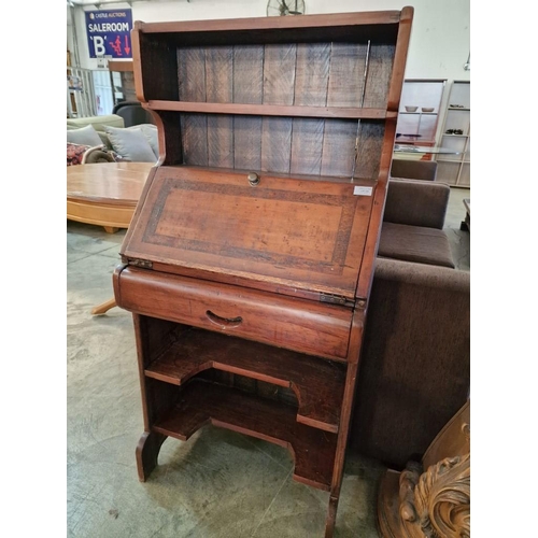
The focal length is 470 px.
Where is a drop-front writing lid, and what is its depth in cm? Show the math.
Location: (253, 228)
Endpoints: (135, 220), (365, 237)
Size in the image = sqrt((365 - 135)^2 + (237 - 220)^2) = 231 px
Real size: about 65.5 cm
Distance from the camera = focal length * real size / size in the image = 470 * 65.5 / 231 = 133.3 cm
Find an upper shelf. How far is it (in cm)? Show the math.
Location: (271, 109)
Endpoints: (144, 104), (396, 115)
Size in the image = sqrt((396 - 144)^2 + (115 - 104)^2) = 252 px
Real size: about 67.4 cm
Distance from the camera = focal length * real size / size in the image = 470 * 67.4 / 252 = 125.7 cm
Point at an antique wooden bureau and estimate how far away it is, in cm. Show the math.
Location: (259, 227)
Endpoints: (238, 429), (281, 20)
Size in the image = sqrt((281 - 238)^2 + (429 - 20)^2) = 411 px
Real size: about 121.9 cm
Distance from the camera = focal length * real size / size in the image = 470 * 121.9 / 411 = 139.4 cm
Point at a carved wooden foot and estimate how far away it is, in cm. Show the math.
Location: (147, 453)
Endpoints: (141, 481), (154, 432)
Size in the image = sqrt((154 - 141)^2 + (481 - 432)^2) = 51 px
Real size: about 18.4 cm
Distance from the camera = focal length * real size / size in the image = 470 * 18.4 / 51 = 169.6 cm
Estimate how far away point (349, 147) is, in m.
1.418
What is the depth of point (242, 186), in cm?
138.1
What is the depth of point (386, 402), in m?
1.647
